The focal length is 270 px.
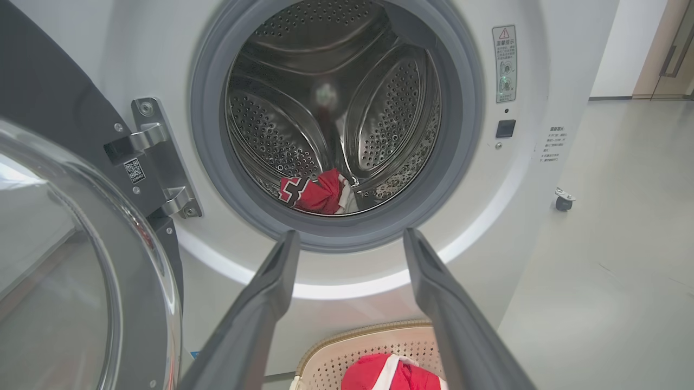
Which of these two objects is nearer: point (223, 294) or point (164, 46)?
point (164, 46)

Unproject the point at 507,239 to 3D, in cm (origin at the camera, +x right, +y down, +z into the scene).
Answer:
(21.4, 4.4, 35.2)

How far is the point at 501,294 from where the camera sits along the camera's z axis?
0.438m

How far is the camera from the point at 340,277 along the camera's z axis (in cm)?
37.6

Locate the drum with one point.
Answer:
(336, 81)

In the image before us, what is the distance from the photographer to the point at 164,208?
267 millimetres

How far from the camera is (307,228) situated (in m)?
0.354

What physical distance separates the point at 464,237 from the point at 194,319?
0.410 m

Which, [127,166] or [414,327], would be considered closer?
[127,166]

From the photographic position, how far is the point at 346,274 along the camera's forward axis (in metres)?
0.375

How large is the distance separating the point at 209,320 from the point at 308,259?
193 millimetres

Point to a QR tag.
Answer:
[134,170]

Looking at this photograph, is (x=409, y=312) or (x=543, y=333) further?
(x=543, y=333)

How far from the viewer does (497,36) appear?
26.2 centimetres

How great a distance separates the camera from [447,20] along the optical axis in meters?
0.254

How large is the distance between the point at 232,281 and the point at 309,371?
0.681 ft

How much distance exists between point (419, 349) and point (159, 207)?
421 mm

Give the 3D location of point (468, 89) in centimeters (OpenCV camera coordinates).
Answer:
(13.2, -12.9, 28.8)

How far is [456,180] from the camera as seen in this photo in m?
0.331
